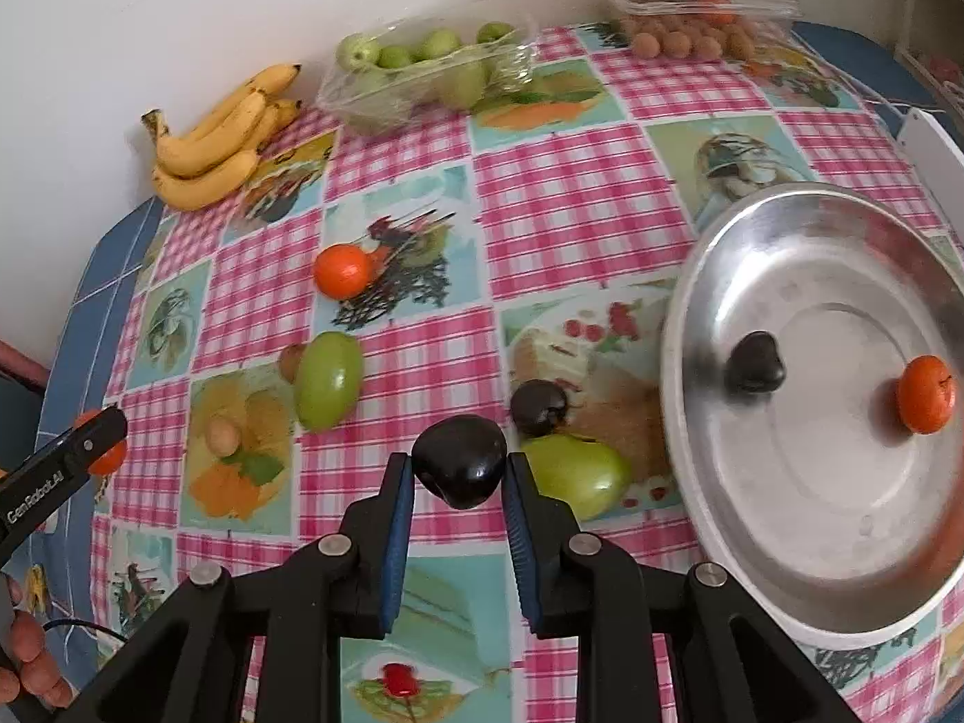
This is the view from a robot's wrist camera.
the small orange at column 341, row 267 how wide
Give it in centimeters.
~3.5 cm
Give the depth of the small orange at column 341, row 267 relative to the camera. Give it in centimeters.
~24.4 cm
